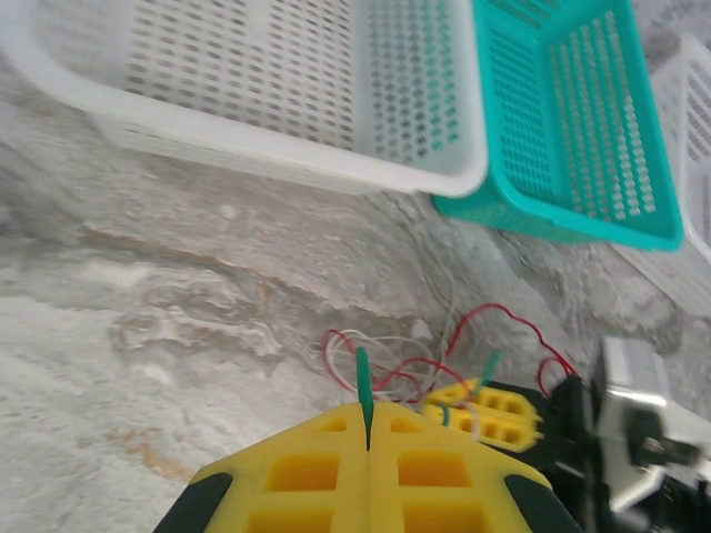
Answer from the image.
Would you say the surface at (396, 214) lies more than 0.2 m from where the camera is? Reply YES or NO. YES.
So is the surface at (312, 182) further from the camera than 0.2 m, would you say? Reply YES or NO. YES.
What's the camera depth reading for the surface at (112, 311), in meters? Leave out the unit. 0.254
What's the range from the camera to the surface at (293, 486), in meters? Leave out the unit. 0.072
Work out how far the surface at (312, 182) is from the surface at (293, 486). Report lengths in meters. Leave out the unit. 0.272
What is the depth value of the surface at (242, 463), in meters? Leave out the unit. 0.067
